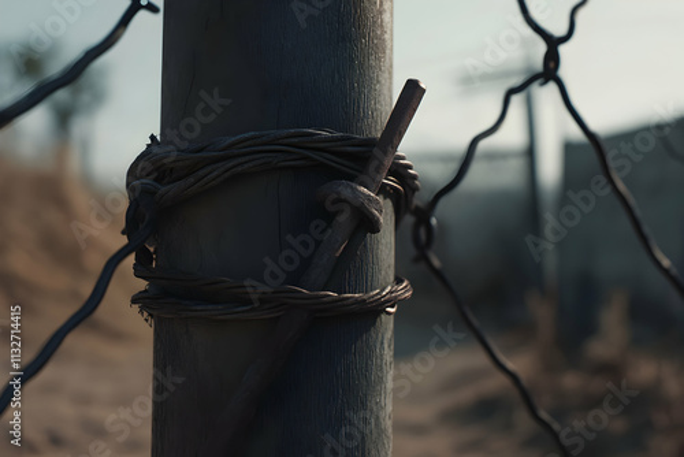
Q: How far back from the lens is the wire knot located at (353, 201)?
(A) 0.433 meters (B) 0.201 meters
A: (A) 0.433 meters
Q: I'm curious how long the wire knot located at (353, 201) is.
(A) 0.028 meters (B) 0.013 meters
A: (A) 0.028 meters
